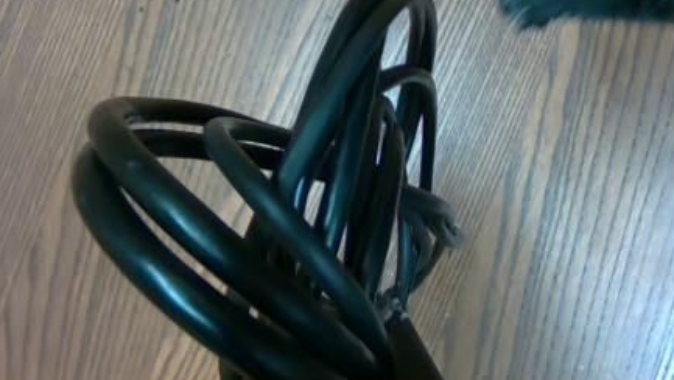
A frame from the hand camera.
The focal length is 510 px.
> Need depth of pixel (572, 200) from the camera.
1. 48.2 cm 2. 128.6 cm 3. 29.6 cm 4. 78.8 cm
3.
> Between pixel (162, 338) and pixel (92, 182), which is nearer the lens?
1. pixel (92, 182) 2. pixel (162, 338)
1.
> Which sits further from the lens, pixel (634, 27) or pixel (167, 369)?
1. pixel (167, 369) 2. pixel (634, 27)
1.
> I'd like to know which is nearer the camera: pixel (310, 144) or pixel (519, 182).
1. pixel (310, 144) 2. pixel (519, 182)
1.
> Work out how far pixel (167, 369) is from pixel (92, 182).
1. 56.3 cm 2. 31.0 cm
2.
> What's the distance between pixel (310, 144) and pixel (572, 200)?
1. 25.3 cm 2. 44.9 cm
1.
